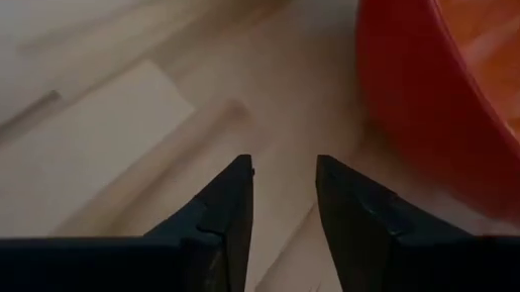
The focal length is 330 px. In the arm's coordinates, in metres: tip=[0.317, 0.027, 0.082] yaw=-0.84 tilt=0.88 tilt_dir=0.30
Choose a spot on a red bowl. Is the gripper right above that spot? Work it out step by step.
Red bowl: at (471, 3)
Going straight down, the gripper lands at: (209, 205)
Gap right in the image ≈ 0.176 m
Gap up in the image ≈ 0.154 m
Image right, in the arm's axes = (cos(yaw), sin(yaw)) = (cos(-0.84), sin(-0.84)) = (0.667, -0.745)
Image up, in the arm's axes = (-sin(yaw), cos(yaw)) = (0.745, 0.667)
Move = gap right × image right + gap up × image up = 0.176 × (0.667, -0.745) + 0.154 × (0.745, 0.667) = (0.232, -0.028) m
Target = tip + move = (0.317, 0.027) + (0.232, -0.028) = (0.549, -0.001) m
Distance to move = √(0.232² + (-0.028)²) = 0.234 m
Lined up (within 0.02 m)? 0.234 ≥ 0.02, so no
